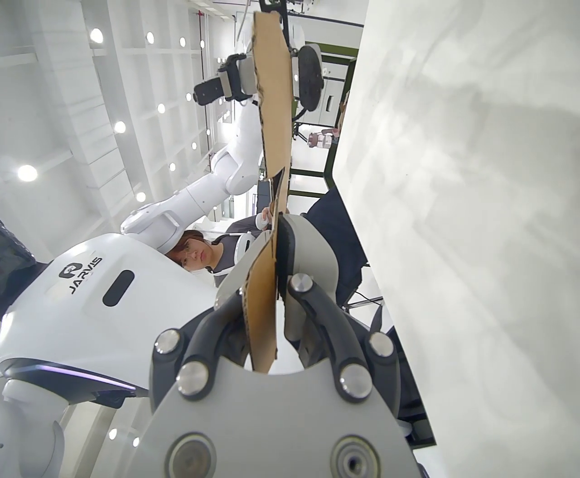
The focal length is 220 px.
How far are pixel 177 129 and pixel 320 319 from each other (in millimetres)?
7289

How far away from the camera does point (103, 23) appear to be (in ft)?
11.84

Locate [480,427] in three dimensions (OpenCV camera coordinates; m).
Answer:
(0.174, 0.177, 0.161)

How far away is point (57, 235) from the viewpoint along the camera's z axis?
11.969ft

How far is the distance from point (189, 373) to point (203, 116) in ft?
27.22

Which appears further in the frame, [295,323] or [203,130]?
[203,130]

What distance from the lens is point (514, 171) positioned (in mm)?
159

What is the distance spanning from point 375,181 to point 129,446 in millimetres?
5930

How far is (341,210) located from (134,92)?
5.90 m

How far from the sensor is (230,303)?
0.266ft

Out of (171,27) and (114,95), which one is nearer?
(114,95)

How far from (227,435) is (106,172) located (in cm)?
582.1

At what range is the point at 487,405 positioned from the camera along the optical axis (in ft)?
0.52

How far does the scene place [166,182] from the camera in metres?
5.97

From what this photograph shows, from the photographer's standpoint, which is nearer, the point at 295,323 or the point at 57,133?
the point at 295,323

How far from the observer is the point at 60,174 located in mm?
3662

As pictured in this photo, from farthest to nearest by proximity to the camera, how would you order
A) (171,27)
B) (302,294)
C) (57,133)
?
(171,27) > (57,133) > (302,294)

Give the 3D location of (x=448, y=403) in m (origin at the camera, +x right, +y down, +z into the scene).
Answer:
(0.172, 0.184, 0.201)

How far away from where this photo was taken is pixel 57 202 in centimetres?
364.1

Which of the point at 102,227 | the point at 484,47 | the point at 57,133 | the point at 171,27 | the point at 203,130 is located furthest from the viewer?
the point at 203,130

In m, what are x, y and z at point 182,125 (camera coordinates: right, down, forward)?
(-2.950, -2.990, 6.208)

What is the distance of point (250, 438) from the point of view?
0.155ft

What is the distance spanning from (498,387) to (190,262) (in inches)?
39.58
